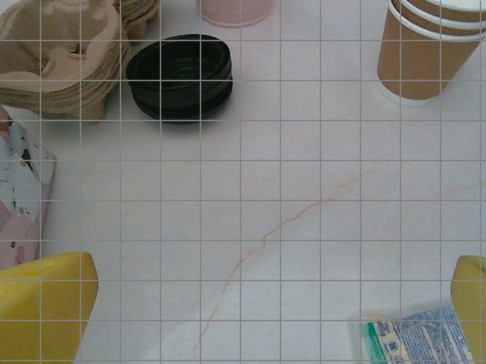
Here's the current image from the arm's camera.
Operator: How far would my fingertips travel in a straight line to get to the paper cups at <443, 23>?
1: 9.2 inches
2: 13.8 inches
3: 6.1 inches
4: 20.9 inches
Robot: 1
